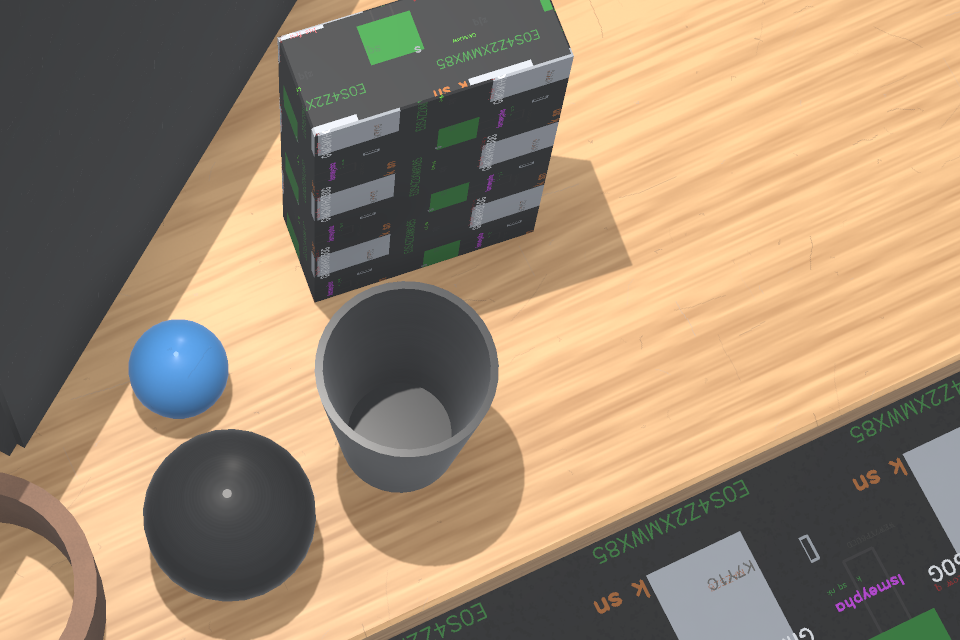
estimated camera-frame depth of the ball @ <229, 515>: 98.3 cm
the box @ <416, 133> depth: 94.1 cm
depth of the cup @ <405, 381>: 106.6 cm
